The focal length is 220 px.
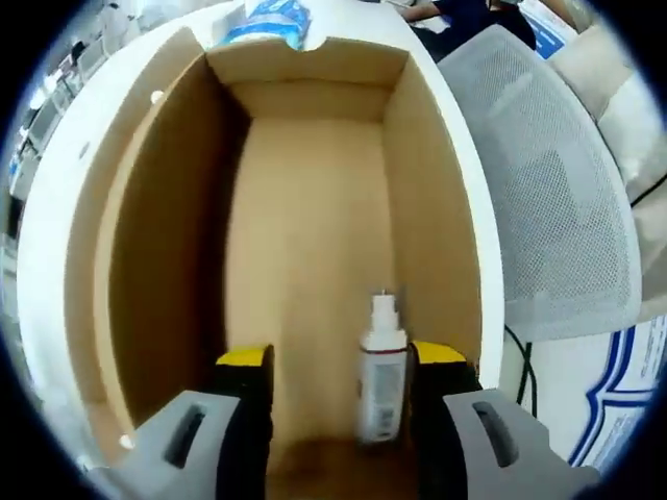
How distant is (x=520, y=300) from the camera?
0.17 meters

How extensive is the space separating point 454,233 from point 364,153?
0.404 ft

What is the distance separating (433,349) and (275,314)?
102 mm

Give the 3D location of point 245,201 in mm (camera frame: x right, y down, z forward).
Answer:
(-73, -36, 155)

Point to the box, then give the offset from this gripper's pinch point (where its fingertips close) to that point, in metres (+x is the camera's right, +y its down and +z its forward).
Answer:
(313, 208), offset (-0.019, -0.080, 0.038)

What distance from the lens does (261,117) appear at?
0.17 meters

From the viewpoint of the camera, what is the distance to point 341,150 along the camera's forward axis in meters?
0.18

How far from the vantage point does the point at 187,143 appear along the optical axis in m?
0.10

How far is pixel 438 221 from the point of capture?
0.338 feet

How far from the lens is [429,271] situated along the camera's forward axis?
111 mm

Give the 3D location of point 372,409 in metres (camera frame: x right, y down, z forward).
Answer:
(0.019, 0.101, 0.110)

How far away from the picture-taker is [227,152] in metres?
0.16

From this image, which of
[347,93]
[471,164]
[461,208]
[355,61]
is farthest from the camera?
[471,164]

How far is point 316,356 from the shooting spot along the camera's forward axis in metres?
0.14

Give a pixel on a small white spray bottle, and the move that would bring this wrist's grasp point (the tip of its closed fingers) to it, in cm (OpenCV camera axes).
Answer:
(383, 370), offset (2.7, 2.3, -0.8)

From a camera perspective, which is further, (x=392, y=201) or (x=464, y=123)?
(x=464, y=123)

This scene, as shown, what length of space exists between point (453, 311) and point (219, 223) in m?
0.16

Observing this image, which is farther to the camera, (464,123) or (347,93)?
(464,123)

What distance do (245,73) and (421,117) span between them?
13.2cm

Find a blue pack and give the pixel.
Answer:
[273,19]
